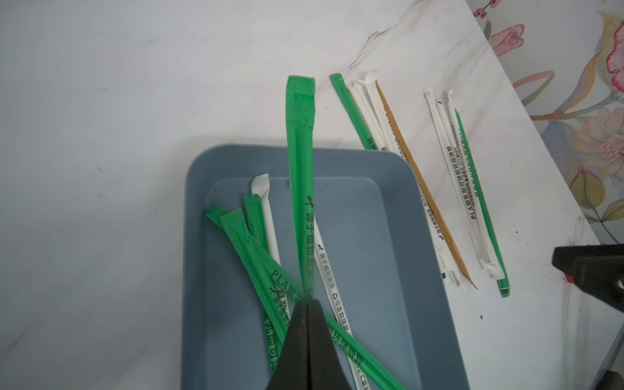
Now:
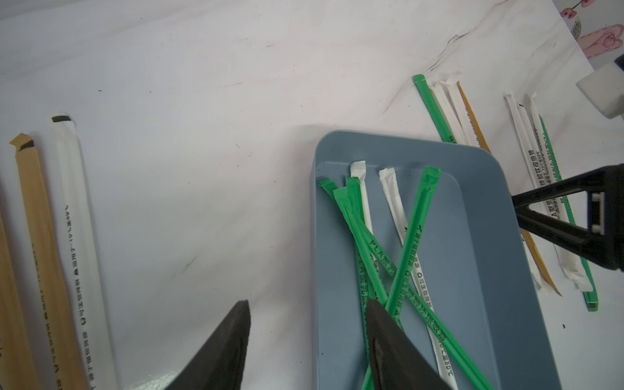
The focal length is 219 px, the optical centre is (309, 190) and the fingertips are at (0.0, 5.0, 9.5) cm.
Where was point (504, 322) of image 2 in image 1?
[423, 329]
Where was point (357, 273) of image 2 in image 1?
[261, 312]
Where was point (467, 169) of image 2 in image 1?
[383, 173]
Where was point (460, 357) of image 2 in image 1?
[380, 378]
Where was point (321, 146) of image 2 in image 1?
[197, 166]
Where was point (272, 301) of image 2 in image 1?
[145, 365]
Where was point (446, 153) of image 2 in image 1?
[358, 160]
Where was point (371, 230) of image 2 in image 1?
[277, 256]
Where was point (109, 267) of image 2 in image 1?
out of view
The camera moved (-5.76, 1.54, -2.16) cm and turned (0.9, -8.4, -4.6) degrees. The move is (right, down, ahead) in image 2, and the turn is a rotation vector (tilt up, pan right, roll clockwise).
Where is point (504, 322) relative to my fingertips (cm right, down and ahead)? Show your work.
In image 1: (423, 329)
Lens distortion: small
Without the rotation = (423, 329) rotated by (-0.9, 8.4, 4.6) degrees = (456, 358)
Parallax in x = 456 − 504 = -48 px
Pixels from centre = 456 − 309 = 147 px
Depth = (focal length × move right − pixels from centre × move ahead) / parallax = (219 × (-5.76) − 147 × (-2.16)) / (-48) = (-1261.44 − (-317.52)) / (-48) = -943.92 / (-48) = 19.7 cm
Right of the camera ≈ 17.6 cm
Down from the camera ≈ 11.2 cm
From the fingertips = (right, down, depth) − fingertips = (17.6, 11.2, 19.7) − (0.0, 5.0, 9.5) = (17.6, 6.2, 10.2) cm
Would the fingertips close on that exact spot? no
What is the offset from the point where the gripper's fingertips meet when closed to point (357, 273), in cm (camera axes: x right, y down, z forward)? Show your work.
In image 1: (261, 312)
Lens distortion: small
Without the rotation = (261, 312) rotated by (-0.9, 8.4, 4.6) degrees = (284, 311)
Parallax in x = 284 − 357 = -73 px
Pixels from centre = 284 − 309 = -25 px
Depth = (focal length × move right − pixels from centre × move ahead) / parallax = (219 × (-5.76) − (-25) × (-2.16)) / (-73) = (-1261.44 − 54) / (-73) = -1315.44 / (-73) = 18.0 cm
Right of the camera ≈ 4.0 cm
Down from the camera ≈ 6.3 cm
From the fingertips = (right, down, depth) − fingertips = (4.0, 6.3, 18.0) − (0.0, 5.0, 9.5) = (4.0, 1.3, 8.5) cm
Would the fingertips close on that exact spot? no
